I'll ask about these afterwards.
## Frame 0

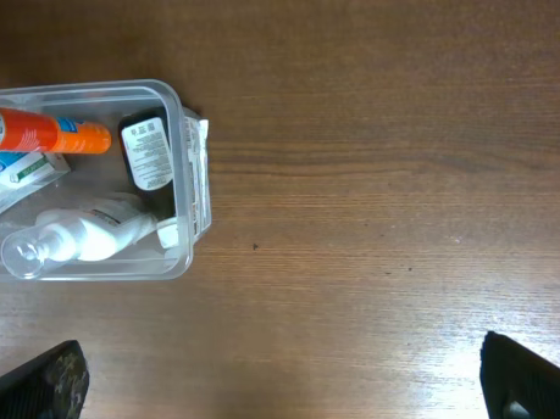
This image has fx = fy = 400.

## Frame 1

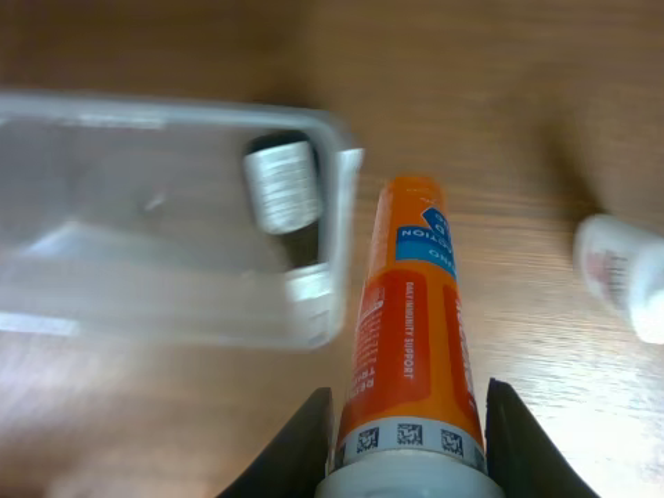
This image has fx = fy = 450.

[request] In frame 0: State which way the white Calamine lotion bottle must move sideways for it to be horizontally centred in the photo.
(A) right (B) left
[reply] A
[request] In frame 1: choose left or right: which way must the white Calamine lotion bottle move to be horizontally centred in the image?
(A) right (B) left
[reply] B
